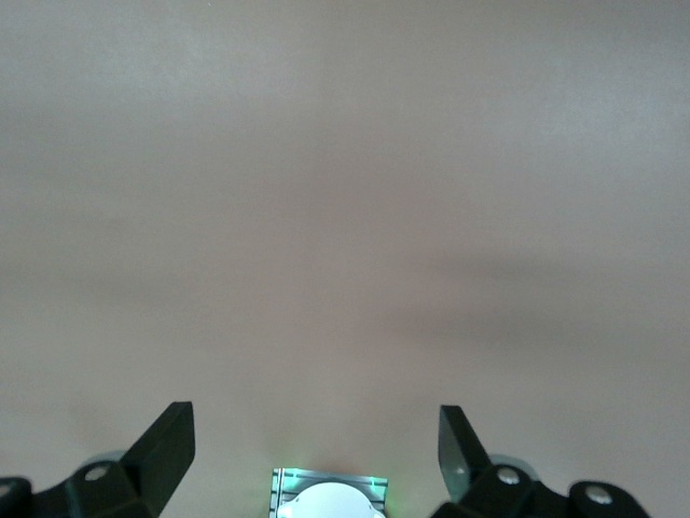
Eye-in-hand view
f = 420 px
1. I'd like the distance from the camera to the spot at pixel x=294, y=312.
The depth is 24.4 in.
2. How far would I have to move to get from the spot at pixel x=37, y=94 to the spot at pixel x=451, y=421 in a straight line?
I get 25.4 in.
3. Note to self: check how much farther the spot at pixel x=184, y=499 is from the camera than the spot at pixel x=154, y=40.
The spot at pixel x=184, y=499 sits 7.9 in further back.
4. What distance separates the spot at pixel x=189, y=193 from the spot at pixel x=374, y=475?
Just about 21.4 in.
